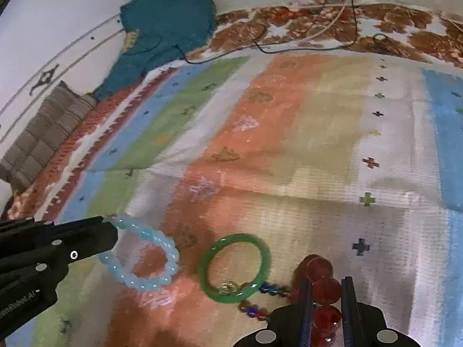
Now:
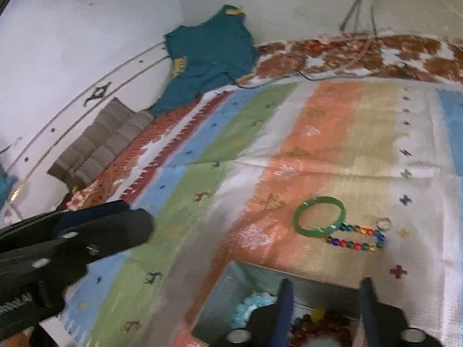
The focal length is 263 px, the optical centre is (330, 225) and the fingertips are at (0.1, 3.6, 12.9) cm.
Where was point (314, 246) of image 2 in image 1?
[224, 315]
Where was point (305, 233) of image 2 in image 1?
[214, 292]
